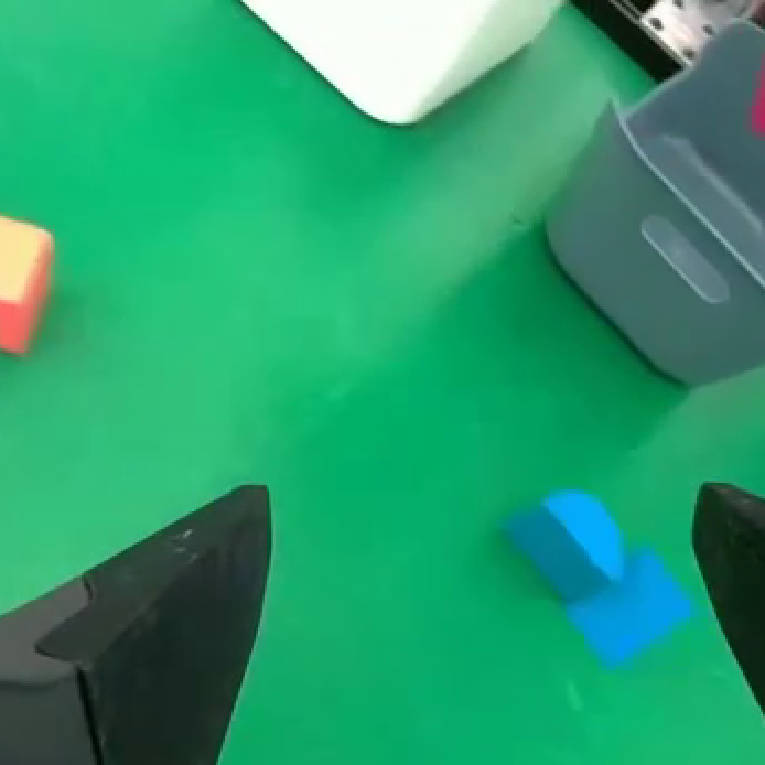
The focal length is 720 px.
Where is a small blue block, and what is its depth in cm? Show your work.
Pixel: (625, 618)
Endpoints: (587, 641), (671, 578)
Size in pixels = sqrt((671 - 587)**2 + (641 - 578)**2) = 105 px
Actual size ~ 4.0 cm
Distance from the camera = focal length * actual size / size in pixels = 720 * 4.0 / 105 = 27.4 cm
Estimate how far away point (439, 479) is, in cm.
27.5
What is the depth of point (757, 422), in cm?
37.6
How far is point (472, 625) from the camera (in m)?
0.254
